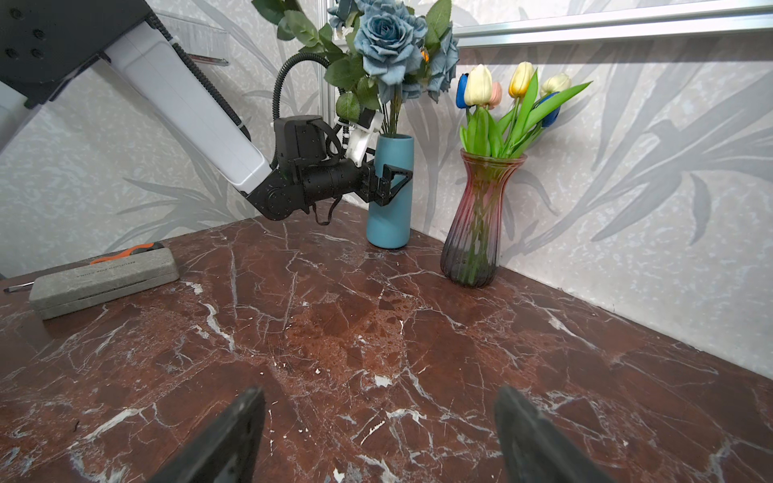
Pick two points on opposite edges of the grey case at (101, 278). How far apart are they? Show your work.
True size ≈ 6.3 cm
Opposite edges: (97, 263), (108, 301)
Apparent size = √((108 - 97)² + (301 - 263)²) = 40 px
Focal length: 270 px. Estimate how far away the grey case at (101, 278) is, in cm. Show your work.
Distance from the camera = focal length · true size / apparent size = 270 · 6.3 / 40 = 42.5 cm
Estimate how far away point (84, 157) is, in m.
0.523
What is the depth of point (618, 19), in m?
0.370
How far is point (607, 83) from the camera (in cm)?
42.2
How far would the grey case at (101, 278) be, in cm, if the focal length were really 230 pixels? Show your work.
Distance from the camera = focal length · true size / apparent size = 230 · 6.3 / 40 = 36.2 cm
